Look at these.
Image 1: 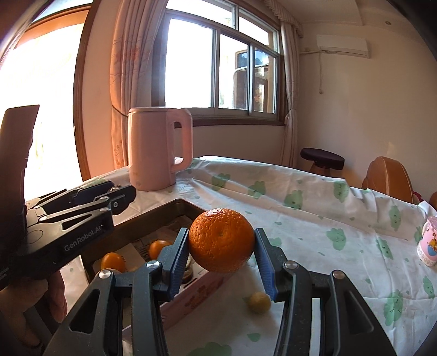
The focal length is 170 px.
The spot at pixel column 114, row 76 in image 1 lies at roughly 66 centimetres from the camera.
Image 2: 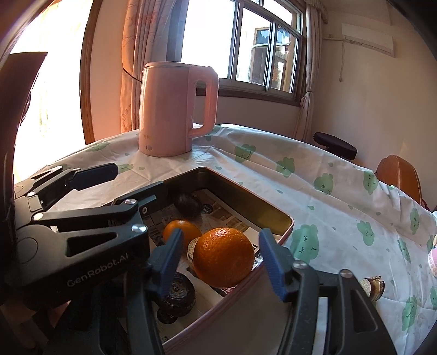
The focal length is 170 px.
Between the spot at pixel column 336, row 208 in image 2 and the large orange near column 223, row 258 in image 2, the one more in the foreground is the large orange near column 223, row 258 in image 2.
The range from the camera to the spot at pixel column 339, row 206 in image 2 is 26 centimetres.
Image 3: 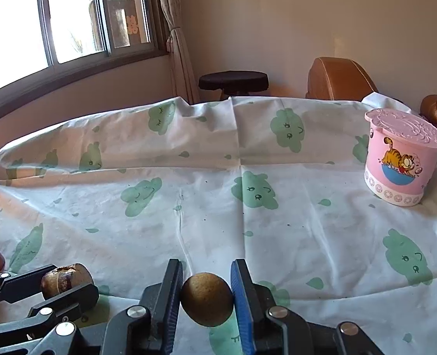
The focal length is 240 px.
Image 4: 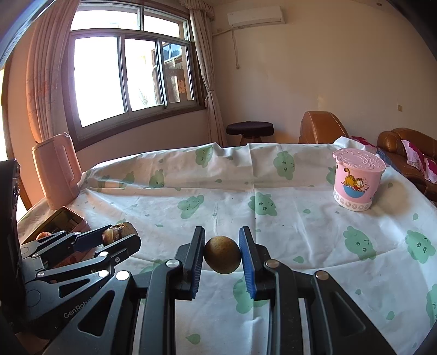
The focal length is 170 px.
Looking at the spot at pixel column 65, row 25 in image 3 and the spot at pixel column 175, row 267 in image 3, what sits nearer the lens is the spot at pixel column 175, row 267 in image 3.
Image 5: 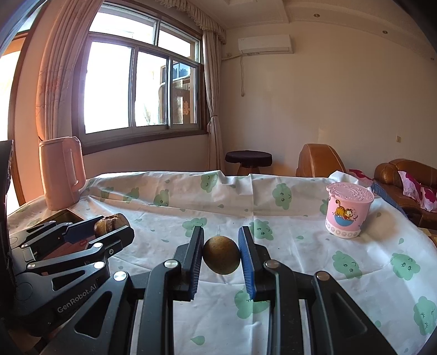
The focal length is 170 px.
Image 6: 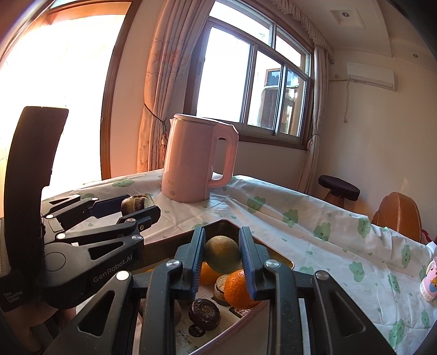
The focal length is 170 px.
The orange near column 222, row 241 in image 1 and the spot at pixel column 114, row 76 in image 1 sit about 107 centimetres from each other.
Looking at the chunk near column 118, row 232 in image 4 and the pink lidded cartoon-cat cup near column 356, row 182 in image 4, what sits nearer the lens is the chunk.
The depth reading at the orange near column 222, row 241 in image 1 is 10 centimetres.
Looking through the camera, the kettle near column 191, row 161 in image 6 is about 40 centimetres away.
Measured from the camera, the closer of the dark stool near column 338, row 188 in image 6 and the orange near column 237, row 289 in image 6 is the orange.
